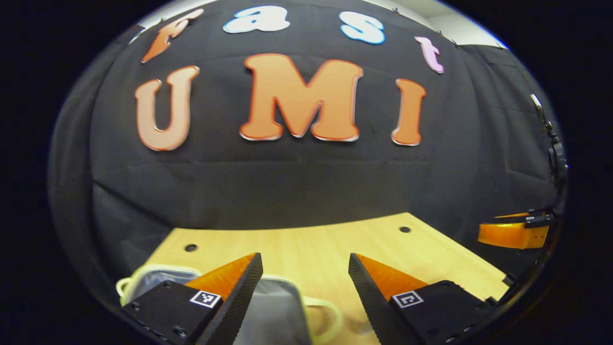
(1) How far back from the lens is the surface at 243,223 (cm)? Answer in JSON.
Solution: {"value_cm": 60.8}
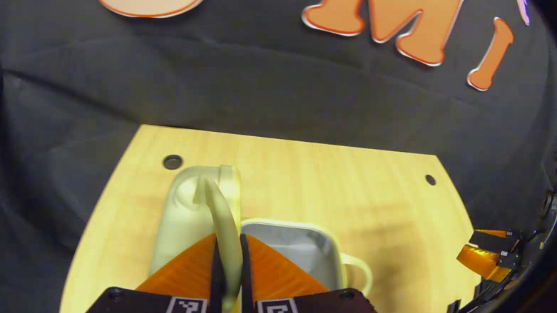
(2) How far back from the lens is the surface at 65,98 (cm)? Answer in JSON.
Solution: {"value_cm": 41.4}
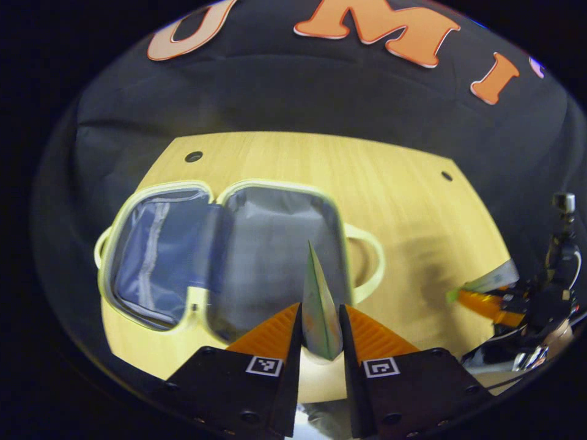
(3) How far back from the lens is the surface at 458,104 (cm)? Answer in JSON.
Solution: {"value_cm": 34.9}
